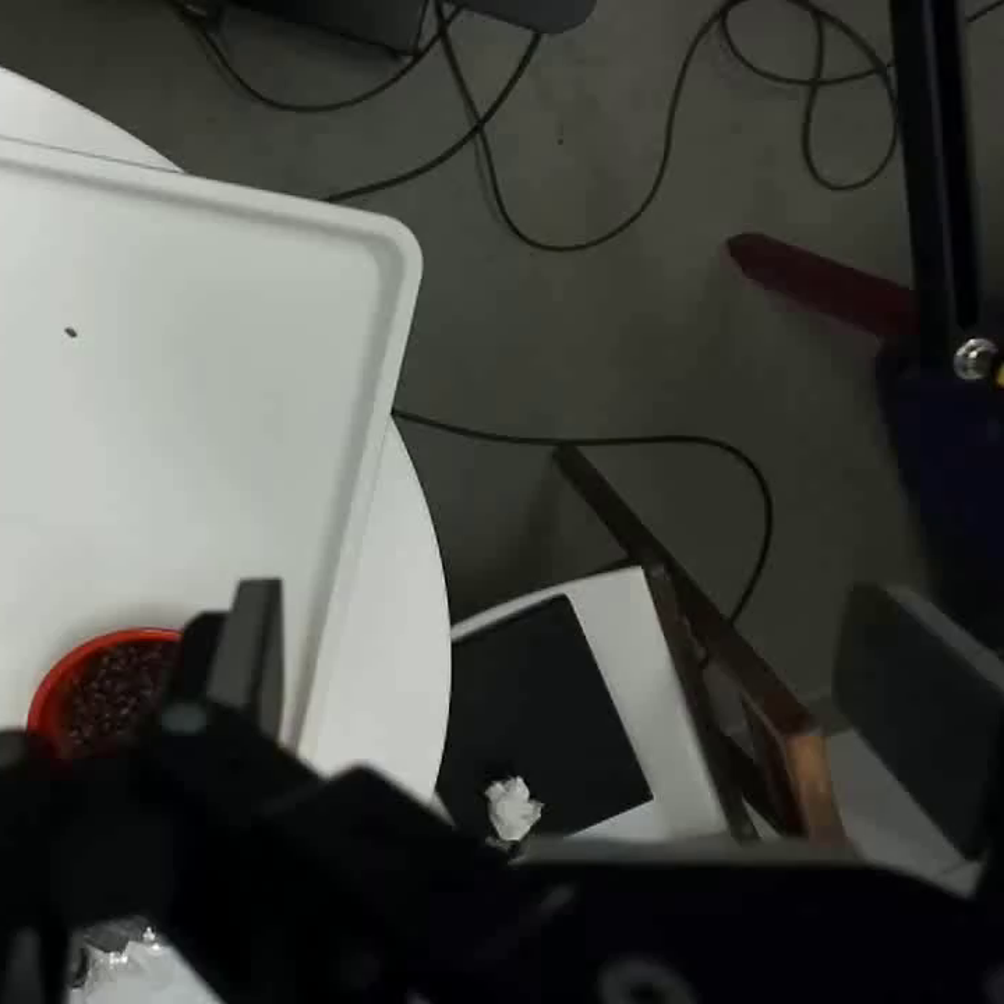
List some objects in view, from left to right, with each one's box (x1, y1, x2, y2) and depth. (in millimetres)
red bowl: [26, 628, 181, 753]; 684 mm
crumpled white paper: [485, 775, 544, 845]; 1104 mm

